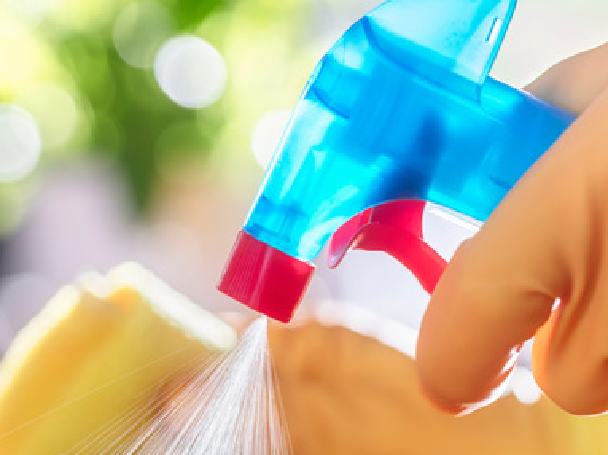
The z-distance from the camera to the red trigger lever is 384 millimetres.
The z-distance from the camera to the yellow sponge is 430 millimetres.
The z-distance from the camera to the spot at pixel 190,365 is 445 millimetres.
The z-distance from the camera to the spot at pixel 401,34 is 365 millimetres.
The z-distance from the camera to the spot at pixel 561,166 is 350 millimetres.
